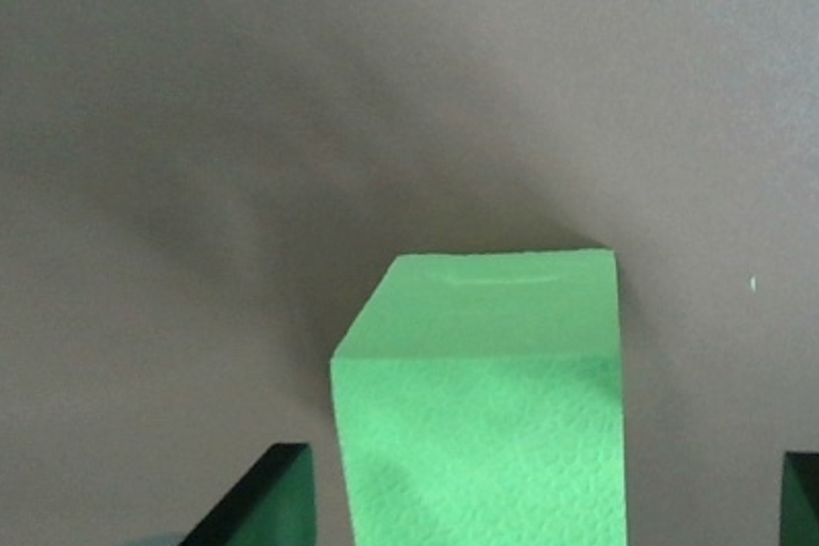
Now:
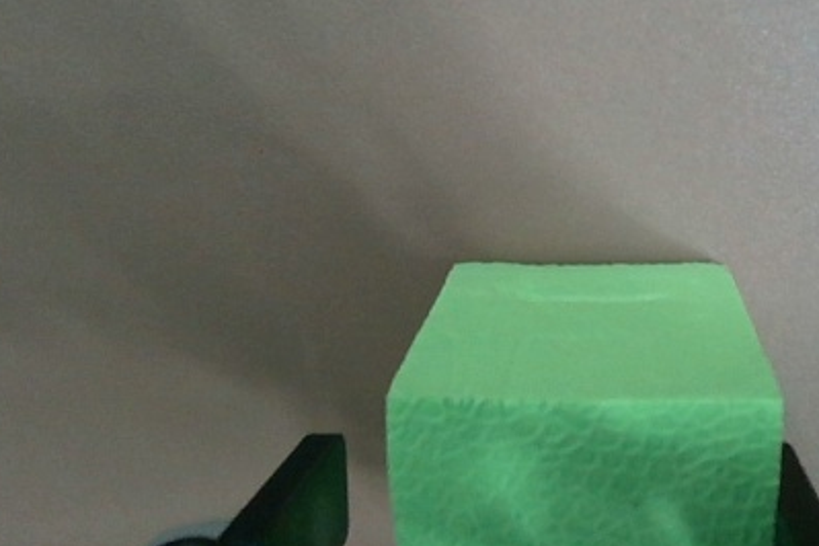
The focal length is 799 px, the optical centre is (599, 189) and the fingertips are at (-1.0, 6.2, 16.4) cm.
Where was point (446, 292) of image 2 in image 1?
[386, 280]
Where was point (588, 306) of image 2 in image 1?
[494, 283]
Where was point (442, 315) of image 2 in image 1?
[380, 297]
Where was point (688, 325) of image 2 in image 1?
[567, 300]
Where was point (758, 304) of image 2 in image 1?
[635, 284]
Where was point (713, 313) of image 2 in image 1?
[590, 290]
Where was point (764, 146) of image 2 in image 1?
[652, 143]
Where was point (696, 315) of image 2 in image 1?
[577, 292]
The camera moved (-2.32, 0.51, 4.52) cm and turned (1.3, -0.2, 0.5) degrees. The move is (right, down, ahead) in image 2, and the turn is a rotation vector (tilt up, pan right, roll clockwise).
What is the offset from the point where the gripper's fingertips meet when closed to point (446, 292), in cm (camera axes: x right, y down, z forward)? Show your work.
Match in image 1: (386, 280)
Lens distortion: small
With the camera's turn undone = (386, 280) rotated by (-1.3, 0.2, -0.5) degrees = (389, 300)
Parallax in x = 389 − 446 = -57 px
Pixels from centre = 389 − 599 = -210 px
Depth = (focal length × move right − pixels from centre × move ahead) / parallax = (799 × (-2.32) − (-210) × 4.52) / (-57) = (-1853.68 − (-949.2)) / (-57) = -904.48 / (-57) = 15.9 cm
Right of the camera = (x − centre x) × depth / focal length = (446 − 599) × 15.9 / 799 = -3.0 cm
Down from the camera = (y − centre y) × depth / focal length = (292 − 189) × 15.9 / 799 = 2.0 cm
Offset = (right, down, depth) − fingertips = (-3.0, 2.0, 15.9) − (-1.0, 6.2, 16.4) = (-2.0, -4.2, -0.5) cm
Between the fingers? no
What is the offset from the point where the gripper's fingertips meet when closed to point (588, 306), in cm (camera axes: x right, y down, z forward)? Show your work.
Match in image 1: (494, 283)
Lens distortion: small
With the camera's turn undone = (494, 283) rotated by (-1.3, 0.2, -0.5) degrees = (497, 302)
Parallax in x = 497 − 588 = -91 px
Pixels from centre = 497 − 599 = -102 px
Depth = (focal length × move right − pixels from centre × move ahead) / parallax = (799 × (-2.32) − (-102) × 4.52) / (-91) = (-1853.68 − (-461.04)) / (-91) = -1392.64 / (-91) = 15.3 cm
Right of the camera = (x − centre x) × depth / focal length = (588 − 599) × 15.3 / 799 = -0.2 cm
Down from the camera = (y − centre y) × depth / focal length = (306 − 189) × 15.3 / 799 = 2.2 cm
Offset = (right, down, depth) − fingertips = (-0.2, 2.2, 15.3) − (-1.0, 6.2, 16.4) = (0.8, -4.0, -1.1) cm
Between the fingers? no
